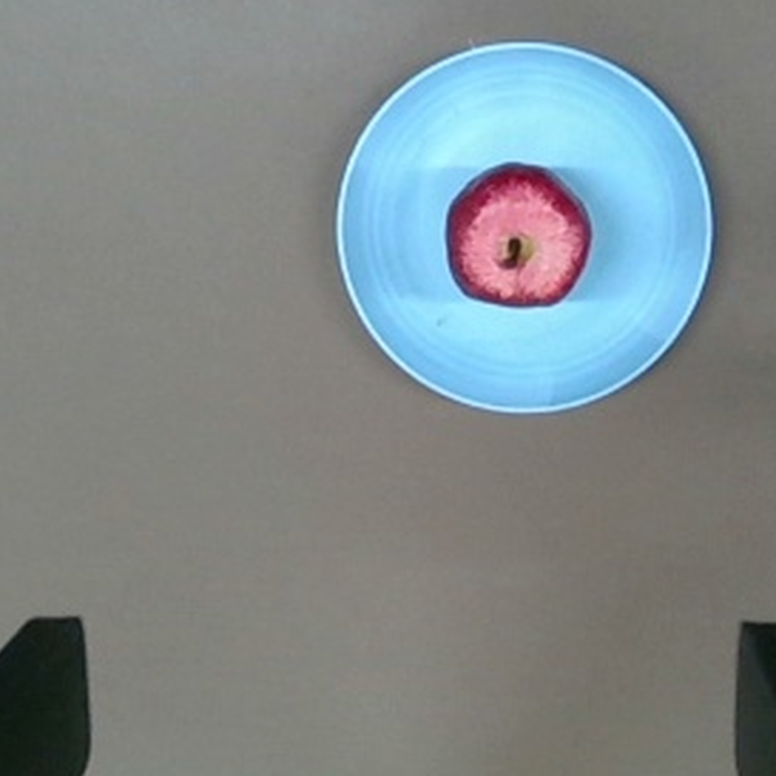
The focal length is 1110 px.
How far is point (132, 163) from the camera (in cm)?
62.2
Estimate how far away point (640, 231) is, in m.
0.600
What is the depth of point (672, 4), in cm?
58.6
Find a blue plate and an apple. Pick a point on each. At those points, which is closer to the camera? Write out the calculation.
Blue plate: at (558, 109), depth ≈ 59.5 cm
Apple: at (518, 228), depth ≈ 52.7 cm
Compare the depths: 52.7 < 59.5
Closer to the camera: apple
